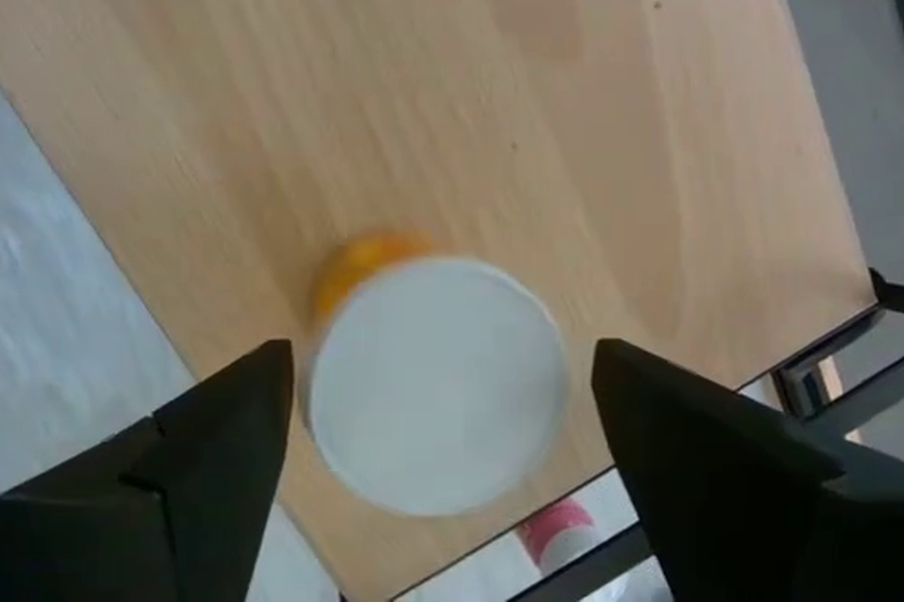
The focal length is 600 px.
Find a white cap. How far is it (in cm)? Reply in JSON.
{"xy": [351, 401], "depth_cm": 10.6}
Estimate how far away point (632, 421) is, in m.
0.092
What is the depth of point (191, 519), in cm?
6.4
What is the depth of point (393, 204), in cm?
16.4
